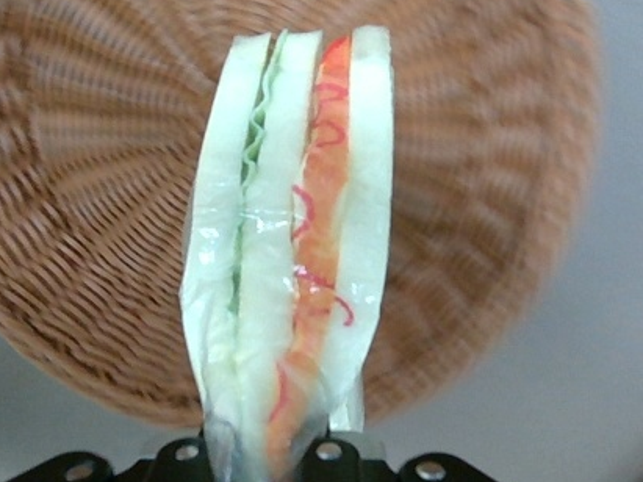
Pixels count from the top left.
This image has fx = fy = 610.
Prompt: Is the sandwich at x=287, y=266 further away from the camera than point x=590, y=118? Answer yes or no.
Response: no

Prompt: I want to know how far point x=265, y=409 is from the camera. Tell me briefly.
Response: Close to 13.1 cm.

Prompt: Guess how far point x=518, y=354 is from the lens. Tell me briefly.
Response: 32.3 cm or so.

